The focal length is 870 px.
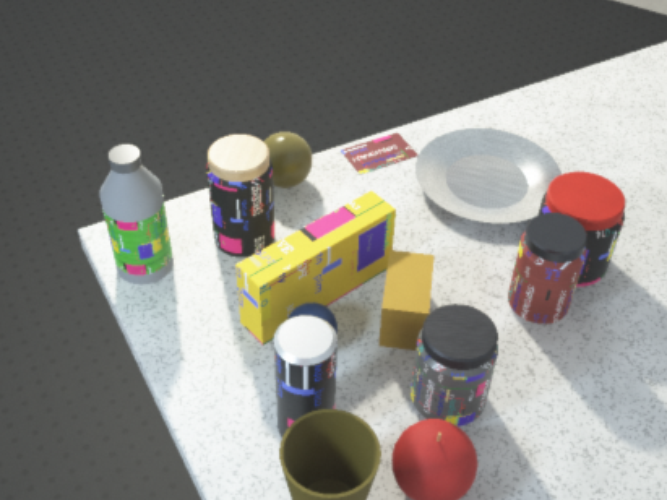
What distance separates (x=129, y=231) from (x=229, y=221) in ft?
0.35

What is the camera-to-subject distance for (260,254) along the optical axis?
2.817 feet

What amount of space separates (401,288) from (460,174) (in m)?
0.26

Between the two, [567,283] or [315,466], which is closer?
[315,466]

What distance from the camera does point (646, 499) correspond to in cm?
77.5

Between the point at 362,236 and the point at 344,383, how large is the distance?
0.15m

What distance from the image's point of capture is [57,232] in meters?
2.22

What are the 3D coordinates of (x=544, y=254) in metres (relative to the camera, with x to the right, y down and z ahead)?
(0.205, 0.004, 0.847)

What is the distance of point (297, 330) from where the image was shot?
732mm

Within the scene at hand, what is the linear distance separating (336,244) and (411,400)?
17.0 centimetres

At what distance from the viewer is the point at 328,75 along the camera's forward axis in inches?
107.81

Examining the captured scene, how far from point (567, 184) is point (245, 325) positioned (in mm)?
369

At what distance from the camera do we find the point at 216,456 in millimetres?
799

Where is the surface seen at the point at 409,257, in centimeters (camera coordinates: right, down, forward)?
(7.9, 0.8, 90.1)

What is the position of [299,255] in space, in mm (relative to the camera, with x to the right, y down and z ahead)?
(-33, 6, 858)

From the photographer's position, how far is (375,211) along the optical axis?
0.91 m

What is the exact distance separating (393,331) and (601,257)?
240 millimetres

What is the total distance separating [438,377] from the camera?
0.77m

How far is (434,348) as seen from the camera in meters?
0.76
